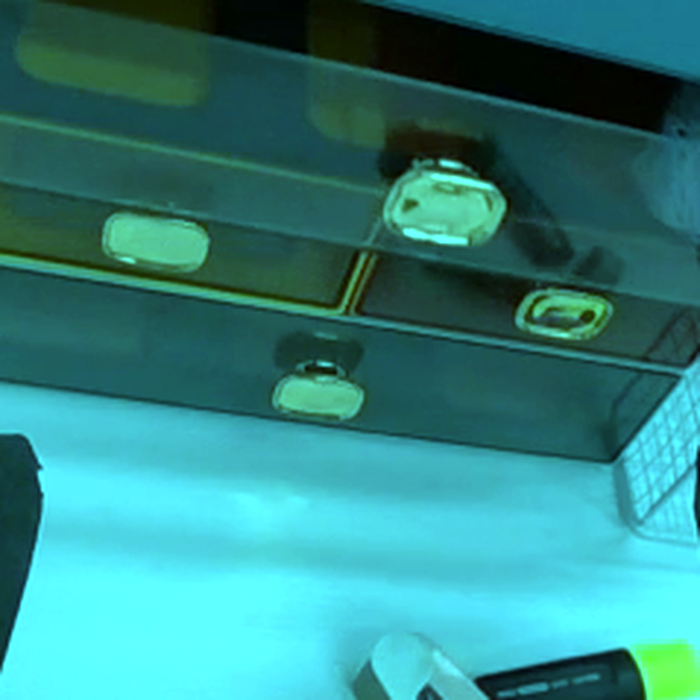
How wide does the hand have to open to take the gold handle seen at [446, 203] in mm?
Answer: Approximately 44 mm.
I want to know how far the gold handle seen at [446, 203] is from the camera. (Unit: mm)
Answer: Approximately 414 mm.
